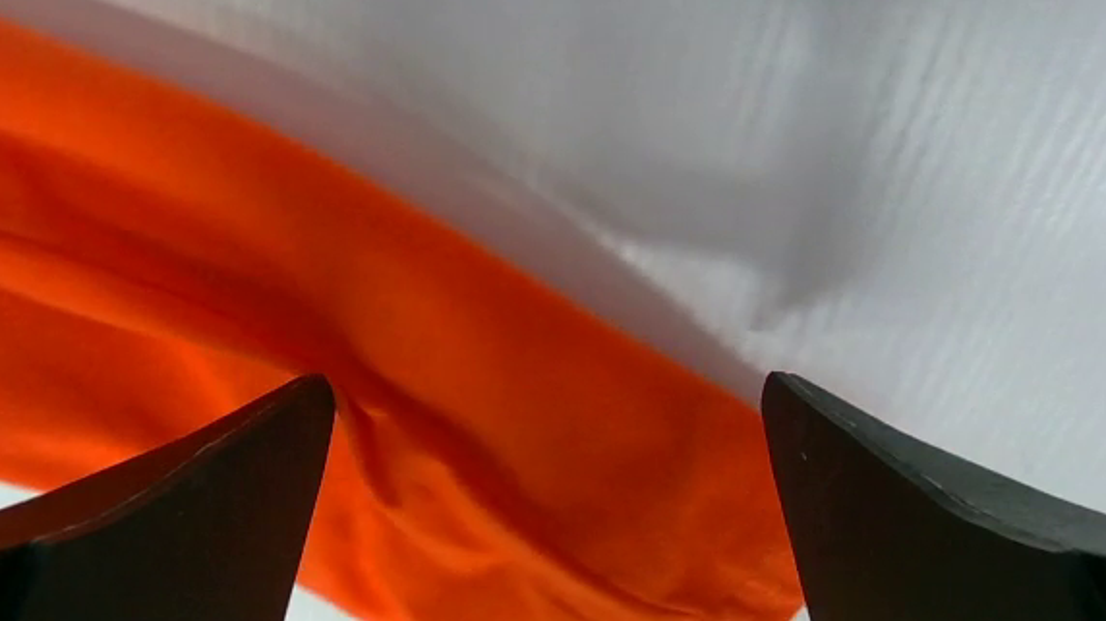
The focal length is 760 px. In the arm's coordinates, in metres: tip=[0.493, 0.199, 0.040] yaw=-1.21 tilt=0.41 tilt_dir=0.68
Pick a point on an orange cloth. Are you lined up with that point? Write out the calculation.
Orange cloth: at (546, 509)
Going straight down, the gripper lands at: (548, 376)
Offset right in the image ≈ 0.000 m
Offset up in the image ≈ -0.030 m
Image right, in the arm's axes = (cos(yaw), sin(yaw)) = (cos(-1.21), sin(-1.21)) = (0.353, -0.936)
Image up, in the arm's axes = (-sin(yaw), cos(yaw)) = (0.936, 0.353)
Move = offset right × image right + offset up × image up = 0.000 × (0.353, -0.936) + (-0.030) × (0.936, 0.353) = (-0.028, -0.011) m
Goal = tip + move = (0.493, 0.199) + (-0.028, -0.011) = (0.465, 0.188) m
Length of the move = √((-0.028)² + (-0.011)²) = 0.030 m
Lined up (within 0.02 m)? 0.030 ≥ 0.02, so no
